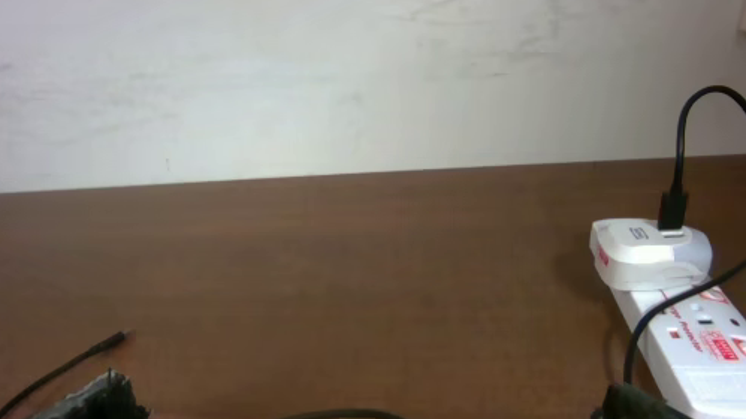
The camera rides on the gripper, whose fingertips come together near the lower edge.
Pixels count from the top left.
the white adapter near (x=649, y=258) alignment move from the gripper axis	Right 18.8 cm, down 8.6 cm
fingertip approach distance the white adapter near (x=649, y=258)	21.9 cm
